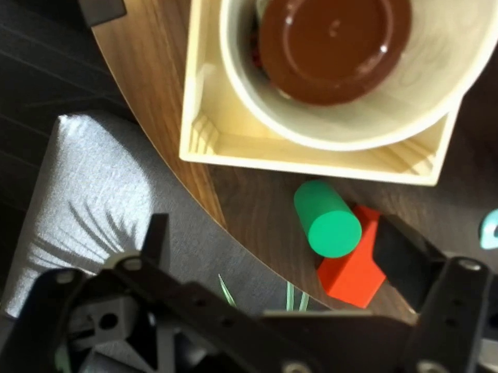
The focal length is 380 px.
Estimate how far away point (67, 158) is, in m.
0.970
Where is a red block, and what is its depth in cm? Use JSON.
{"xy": [350, 275], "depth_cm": 24.4}
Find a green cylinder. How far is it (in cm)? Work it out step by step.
Position in the image: (329, 221)
Opposite edges: (305, 232), (346, 204)
Apparent size = sqrt((346 - 305)^2 + (232 - 204)^2) = 50 px
Actual size: about 2.8 cm
Distance from the camera = focal length * actual size / apparent size = 380 * 2.8 / 50 = 21.3 cm
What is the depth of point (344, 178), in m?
0.257
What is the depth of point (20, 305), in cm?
112.9
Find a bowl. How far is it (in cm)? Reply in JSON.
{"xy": [456, 25], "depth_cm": 13.5}
